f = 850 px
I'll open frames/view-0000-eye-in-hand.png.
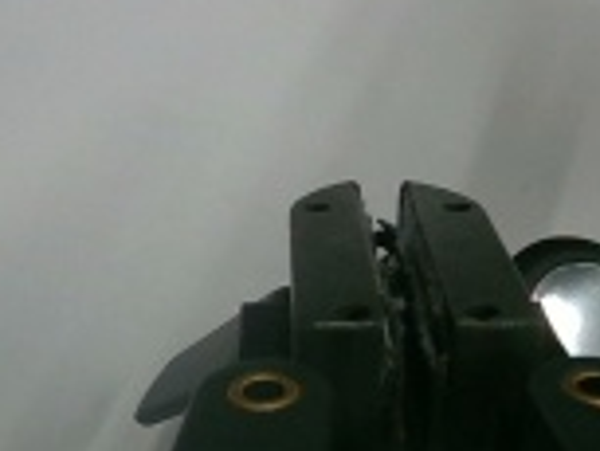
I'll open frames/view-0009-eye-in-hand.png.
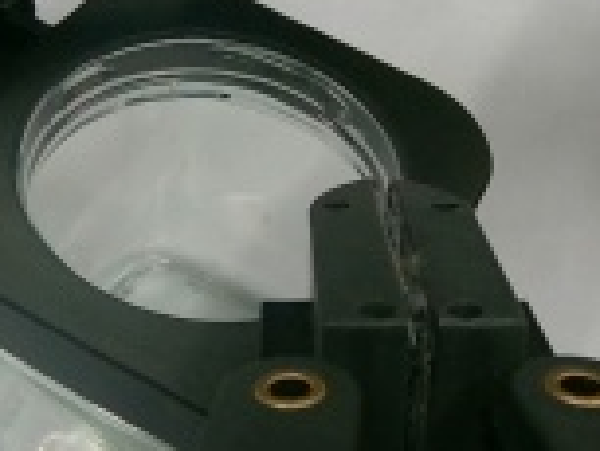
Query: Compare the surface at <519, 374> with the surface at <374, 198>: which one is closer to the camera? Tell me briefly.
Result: The surface at <519, 374>, I think.
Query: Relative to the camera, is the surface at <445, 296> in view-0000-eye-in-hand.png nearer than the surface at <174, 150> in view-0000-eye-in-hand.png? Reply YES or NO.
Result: YES
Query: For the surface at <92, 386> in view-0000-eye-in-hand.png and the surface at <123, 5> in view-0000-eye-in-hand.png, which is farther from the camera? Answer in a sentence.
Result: The surface at <123, 5> in view-0000-eye-in-hand.png is farther.
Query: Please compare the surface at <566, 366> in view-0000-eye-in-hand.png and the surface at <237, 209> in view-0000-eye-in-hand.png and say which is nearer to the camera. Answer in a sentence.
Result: The surface at <566, 366> in view-0000-eye-in-hand.png is nearer the lens.
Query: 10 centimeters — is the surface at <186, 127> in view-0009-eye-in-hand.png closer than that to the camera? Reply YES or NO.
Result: NO
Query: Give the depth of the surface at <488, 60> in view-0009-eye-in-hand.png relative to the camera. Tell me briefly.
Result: Close to 29.3 centimeters.
